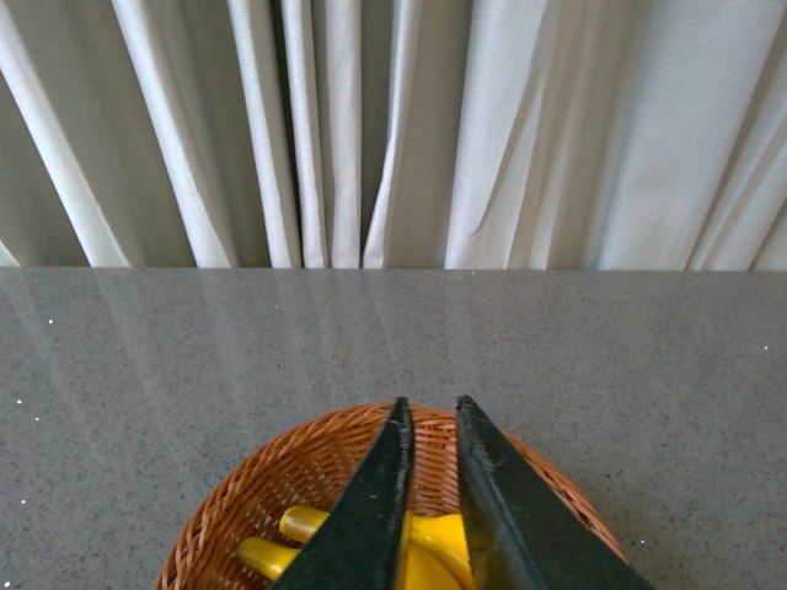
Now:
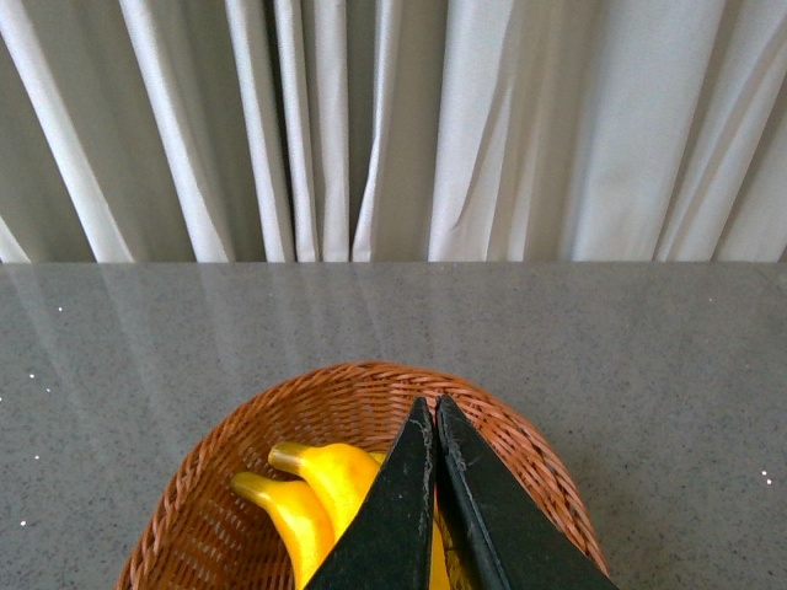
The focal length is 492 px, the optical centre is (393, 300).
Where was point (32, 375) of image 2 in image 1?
[20, 401]
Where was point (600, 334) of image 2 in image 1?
[634, 357]
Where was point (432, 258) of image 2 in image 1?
[448, 265]
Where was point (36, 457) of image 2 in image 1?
[22, 502]
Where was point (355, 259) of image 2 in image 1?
[367, 266]
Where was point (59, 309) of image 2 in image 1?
[50, 321]
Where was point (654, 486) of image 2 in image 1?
[705, 544]
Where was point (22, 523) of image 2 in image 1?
[6, 583]
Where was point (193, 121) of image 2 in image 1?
[191, 117]
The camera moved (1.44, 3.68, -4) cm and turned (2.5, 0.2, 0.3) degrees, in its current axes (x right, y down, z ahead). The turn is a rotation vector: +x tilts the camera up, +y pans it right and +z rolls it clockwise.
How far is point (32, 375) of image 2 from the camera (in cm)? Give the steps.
In image 1: (20, 401)
Lens distortion: small
With the camera's turn undone = (20, 401) rotated by (-2.5, -0.2, -0.3) degrees = (14, 426)
Disparity in y = 426 - 375 = 51 px
Pixels from centre = 426 - 300 = 126 px
Depth = (focal length * move down - pixels from centre * move ahead) / disparity = (492 * 3.68 - 126 * (-4)) / 51 = (1810.56 - (-504)) / 51 = 2314.56 / 51 = 45.4 cm
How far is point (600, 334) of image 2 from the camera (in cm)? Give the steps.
In image 1: (634, 357)
Lens distortion: small
With the camera's turn undone = (634, 357) rotated by (-2.5, -0.2, -0.3) degrees = (634, 377)
Disparity in y = 377 - 334 = 43 px
Pixels from centre = 377 - 300 = 77 px
Depth = (focal length * move down - pixels from centre * move ahead) / disparity = (492 * 3.68 - 77 * (-4)) / 43 = (1810.56 - (-308)) / 43 = 2118.56 / 43 = 49.3 cm
